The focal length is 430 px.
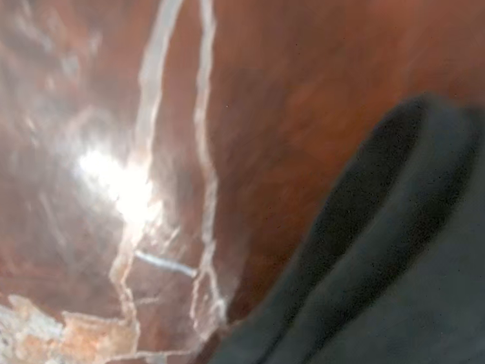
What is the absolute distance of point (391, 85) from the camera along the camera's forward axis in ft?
0.232

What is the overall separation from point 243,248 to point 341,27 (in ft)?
0.134

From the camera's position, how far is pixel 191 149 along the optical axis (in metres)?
0.077

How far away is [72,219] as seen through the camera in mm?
85

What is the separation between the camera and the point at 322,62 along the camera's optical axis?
0.070 meters

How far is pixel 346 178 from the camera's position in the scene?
0.250 feet

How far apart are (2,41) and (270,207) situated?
5.3cm

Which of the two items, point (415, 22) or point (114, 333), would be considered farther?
point (114, 333)

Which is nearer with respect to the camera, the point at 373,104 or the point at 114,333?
the point at 373,104

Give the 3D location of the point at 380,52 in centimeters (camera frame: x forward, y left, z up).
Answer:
(6.9, -2.2, 1.9)

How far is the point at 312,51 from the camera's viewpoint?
70 mm

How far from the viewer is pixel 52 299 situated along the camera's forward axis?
0.092 meters

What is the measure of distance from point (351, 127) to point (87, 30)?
0.046 metres

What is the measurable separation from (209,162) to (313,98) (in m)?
0.021

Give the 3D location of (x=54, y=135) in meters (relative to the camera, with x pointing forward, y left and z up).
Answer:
(0.078, 0.034, 0.008)

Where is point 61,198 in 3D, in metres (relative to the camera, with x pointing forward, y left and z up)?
(0.083, 0.035, -0.003)

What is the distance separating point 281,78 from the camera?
0.072 m

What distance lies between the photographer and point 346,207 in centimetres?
7.8

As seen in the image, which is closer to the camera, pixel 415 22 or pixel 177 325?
pixel 415 22

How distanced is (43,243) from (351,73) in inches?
2.61
